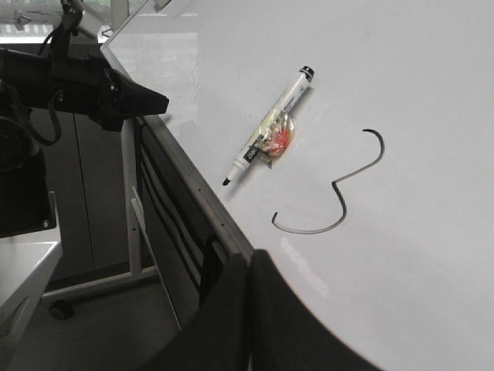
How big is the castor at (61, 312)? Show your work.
Actual size ~ 6.2 cm
Endpoints: (58, 302), (64, 320)
Size in the image = sqrt((64 - 58)**2 + (320 - 302)**2) = 19 px
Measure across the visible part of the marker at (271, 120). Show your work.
Actual size ~ 13.6 cm
Endpoints: (224, 185), (310, 69)
Size in the image = sqrt((310 - 224)**2 + (185 - 69)**2) = 144 px
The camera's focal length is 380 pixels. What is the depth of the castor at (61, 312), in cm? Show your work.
Distance from the camera = focal length * actual size / size in the image = 380 * 6.2 / 19 = 124.0 cm
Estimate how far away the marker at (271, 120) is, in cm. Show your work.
Distance from the camera = focal length * actual size / size in the image = 380 * 13.6 / 144 = 35.9 cm
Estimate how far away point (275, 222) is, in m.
0.318
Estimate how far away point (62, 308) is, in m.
1.247
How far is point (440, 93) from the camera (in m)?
0.286
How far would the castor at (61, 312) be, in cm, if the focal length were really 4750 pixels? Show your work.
Distance from the camera = focal length * actual size / size in the image = 4750 * 6.2 / 19 = 1550.0 cm
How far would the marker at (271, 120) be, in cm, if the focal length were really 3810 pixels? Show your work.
Distance from the camera = focal length * actual size / size in the image = 3810 * 13.6 / 144 = 359.8 cm
